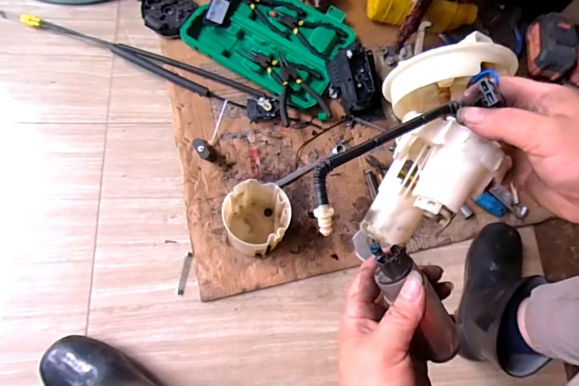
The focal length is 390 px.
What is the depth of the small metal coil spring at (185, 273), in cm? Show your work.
Opposite edges: (190, 251), (179, 295)
Physical size ≈ 7.5 cm
Apparent size = √((190 - 179)² + (295 - 251)²) = 45 px
Distance from the camera = focal length · physical size / apparent size = 390 · 7.5 / 45 = 65.0 cm
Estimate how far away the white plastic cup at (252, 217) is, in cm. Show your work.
Opposite edges: (253, 178), (253, 256)
Physical size ≈ 12.5 cm
Apparent size = 256 - 178 = 78 px
Distance from the camera = focal length · physical size / apparent size = 390 · 12.5 / 78 = 62.5 cm
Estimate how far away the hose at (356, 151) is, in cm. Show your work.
Opposite edges: (320, 233), (455, 103)
Physical size ≈ 14.1 cm
Apparent size = √((455 - 320)² + (233 - 103)²) = 187 px
Distance from the camera = focal length · physical size / apparent size = 390 · 14.1 / 187 = 29.4 cm
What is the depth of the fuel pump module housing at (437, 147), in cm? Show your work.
Opposite edges: (443, 46), (405, 245)
Physical size ≈ 17.6 cm
Apparent size = √((443 - 405)² + (245 - 46)²) = 203 px
Distance from the camera = focal length · physical size / apparent size = 390 · 17.6 / 203 = 33.8 cm
